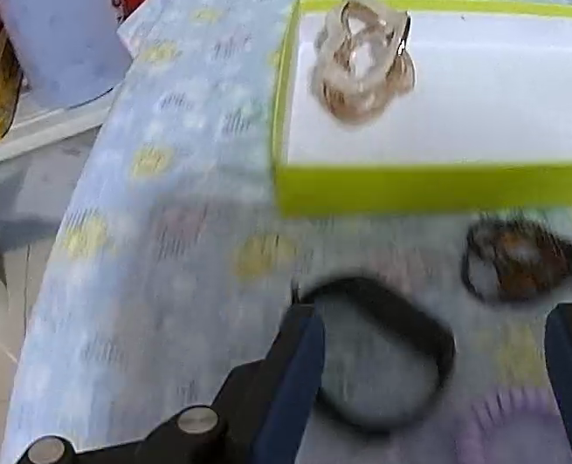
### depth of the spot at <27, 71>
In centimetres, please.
73.3 centimetres

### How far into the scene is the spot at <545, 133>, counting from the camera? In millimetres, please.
260 millimetres

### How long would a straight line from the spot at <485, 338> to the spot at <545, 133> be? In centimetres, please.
13.2 centimetres

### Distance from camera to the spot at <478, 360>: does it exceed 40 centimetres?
nope

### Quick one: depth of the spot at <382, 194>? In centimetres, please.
22.2 centimetres

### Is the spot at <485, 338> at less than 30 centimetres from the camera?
yep

